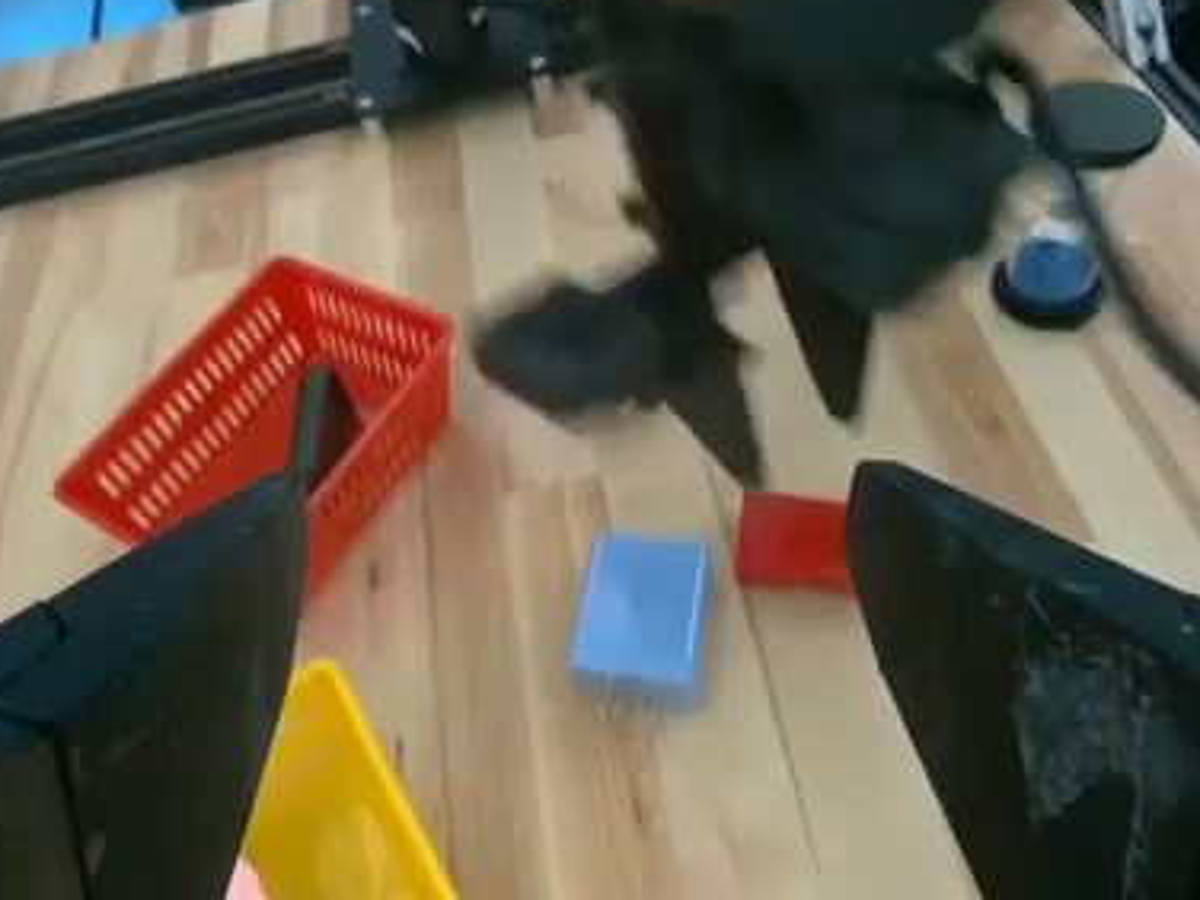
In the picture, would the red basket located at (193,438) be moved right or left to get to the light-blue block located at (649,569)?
Right.

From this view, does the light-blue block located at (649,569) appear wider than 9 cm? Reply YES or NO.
NO.

